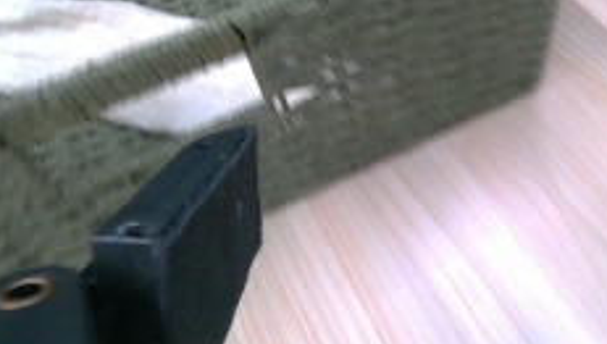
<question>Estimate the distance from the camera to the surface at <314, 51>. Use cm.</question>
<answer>approx. 22.4 cm</answer>
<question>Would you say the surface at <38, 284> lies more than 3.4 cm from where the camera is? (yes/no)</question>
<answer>yes</answer>
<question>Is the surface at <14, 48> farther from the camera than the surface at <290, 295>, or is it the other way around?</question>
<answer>the surface at <14, 48></answer>
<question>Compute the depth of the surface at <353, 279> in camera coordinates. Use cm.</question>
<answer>approx. 26.9 cm</answer>
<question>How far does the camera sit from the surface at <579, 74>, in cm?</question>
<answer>approx. 30.9 cm</answer>
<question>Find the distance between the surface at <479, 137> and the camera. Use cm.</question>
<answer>approx. 29.9 cm</answer>
